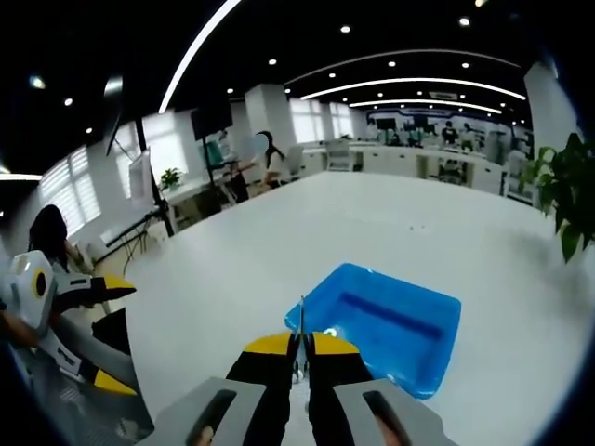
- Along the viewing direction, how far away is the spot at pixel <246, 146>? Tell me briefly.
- Approximately 4.415 m.
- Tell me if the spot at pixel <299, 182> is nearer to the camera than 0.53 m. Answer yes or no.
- no
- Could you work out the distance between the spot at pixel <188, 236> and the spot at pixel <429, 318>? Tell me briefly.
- Just about 0.675 m.
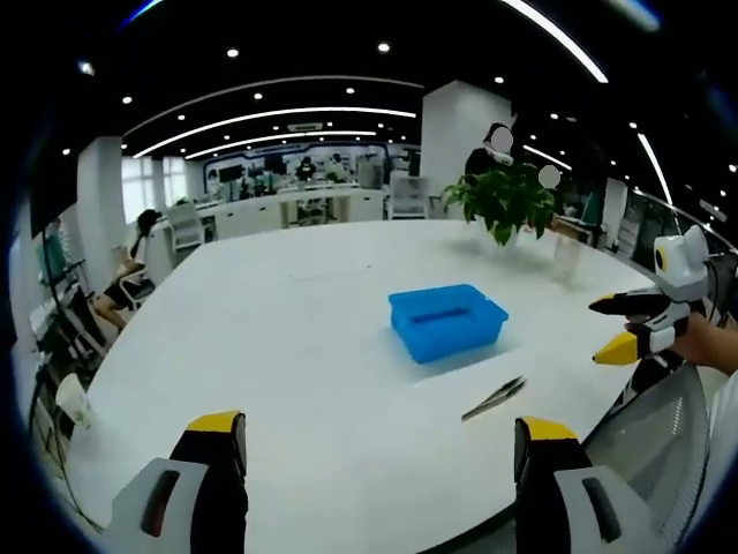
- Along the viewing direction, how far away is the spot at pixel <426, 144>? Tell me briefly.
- Approximately 3.108 m.
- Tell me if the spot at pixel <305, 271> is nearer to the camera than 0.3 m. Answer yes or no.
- no
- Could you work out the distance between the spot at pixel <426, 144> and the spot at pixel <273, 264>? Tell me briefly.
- Just about 3.471 m.
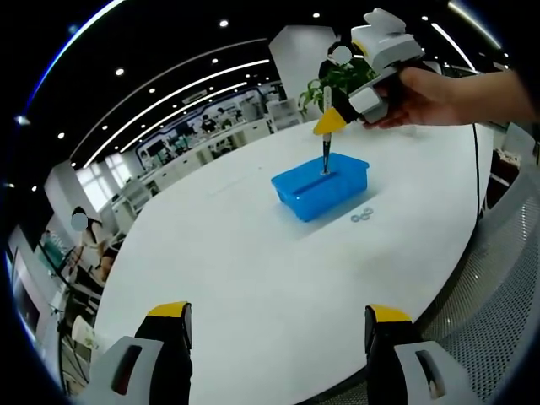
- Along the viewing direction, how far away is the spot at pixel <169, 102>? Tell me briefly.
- Approximately 3.747 m.
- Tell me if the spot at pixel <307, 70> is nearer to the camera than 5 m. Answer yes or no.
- yes
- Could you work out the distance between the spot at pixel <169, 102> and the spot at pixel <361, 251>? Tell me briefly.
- Just about 6.111 m.
